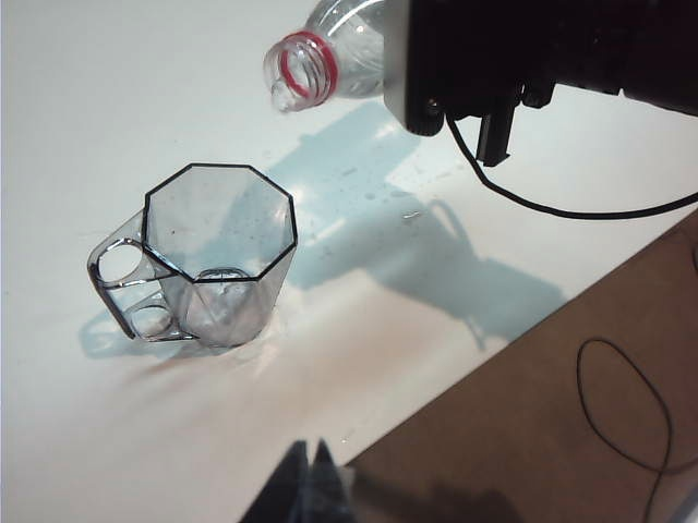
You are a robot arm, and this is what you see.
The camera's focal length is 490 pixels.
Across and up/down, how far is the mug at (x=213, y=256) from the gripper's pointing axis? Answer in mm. Left: 99 mm, down: 91 mm
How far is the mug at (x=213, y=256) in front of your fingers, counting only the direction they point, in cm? About 25.2 cm
